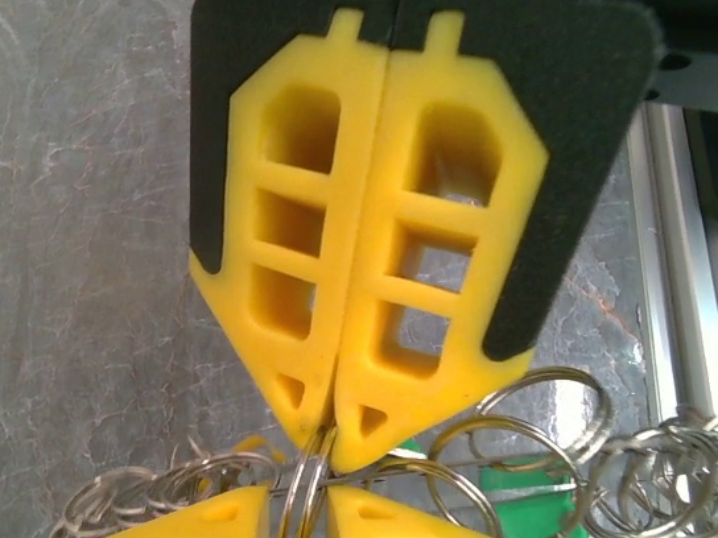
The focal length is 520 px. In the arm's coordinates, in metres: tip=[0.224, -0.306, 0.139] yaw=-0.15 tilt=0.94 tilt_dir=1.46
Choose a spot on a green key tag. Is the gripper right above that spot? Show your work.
Green key tag: pixel (533, 521)
Going straight down, the gripper lands at: (295, 509)
Error right in the picture ≈ 0.083 m
Error up in the picture ≈ 0.011 m, ignoring height (the point only appears below the landing spot because of the viewpoint)
Picture right, in the arm's axes = (cos(yaw), sin(yaw)) = (cos(-0.15), sin(-0.15)) = (0.989, -0.149)
Picture up, in the arm's axes = (-sin(yaw), cos(yaw)) = (0.149, 0.989)
Move = error right × picture right + error up × picture up = 0.083 × (0.989, -0.149) + 0.011 × (0.149, 0.989) = (0.084, -0.001) m
New position = tip + move = (0.224, -0.306) + (0.084, -0.001) = (0.308, -0.307) m
Length of the move = √(0.084² + (-0.001)²) = 0.084 m
Lined up (within 0.02 m)? 0.084 ≥ 0.02, so no
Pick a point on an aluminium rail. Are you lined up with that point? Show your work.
Aluminium rail: pixel (665, 264)
Going straight down, the gripper lands at: (295, 509)
Error right in the picture ≈ 0.174 m
Error up in the picture ≈ 0.128 m
Picture right, in the arm's axes = (cos(yaw), sin(yaw)) = (cos(-0.15), sin(-0.15)) = (0.989, -0.149)
Picture up, in the arm's axes = (-sin(yaw), cos(yaw)) = (0.149, 0.989)
Move = error right × picture right + error up × picture up = 0.174 × (0.989, -0.149) + 0.128 × (0.149, 0.989) = (0.191, 0.101) m
New position = tip + move = (0.224, -0.306) + (0.191, 0.101) = (0.415, -0.205) m
Length of the move = √(0.191² + 0.101²) = 0.216 m
Lined up (within 0.02 m)? 0.216 ≥ 0.02, so no
